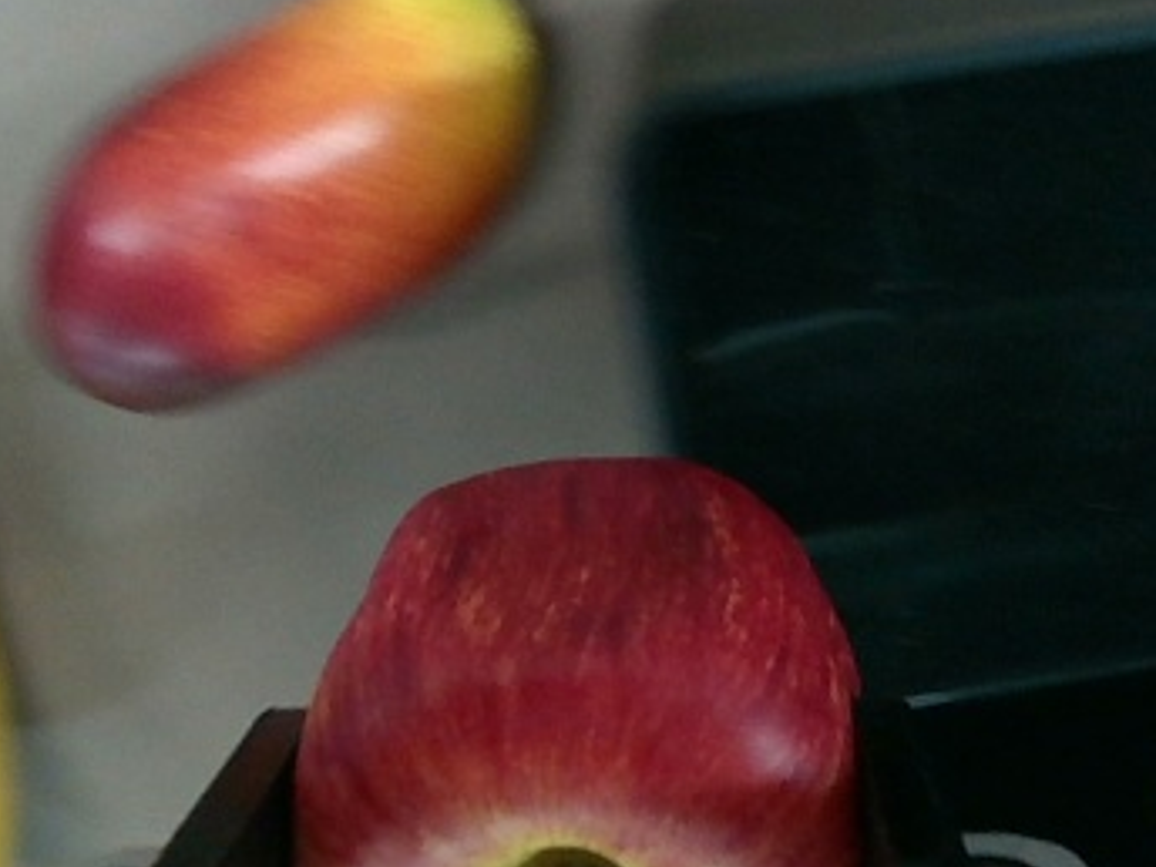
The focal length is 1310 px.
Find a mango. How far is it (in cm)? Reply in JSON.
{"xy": [287, 183], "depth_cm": 24.5}
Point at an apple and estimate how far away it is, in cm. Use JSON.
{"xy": [579, 761], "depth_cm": 12.7}
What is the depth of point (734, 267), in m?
0.32
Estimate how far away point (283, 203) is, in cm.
24.6
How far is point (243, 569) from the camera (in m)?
0.35
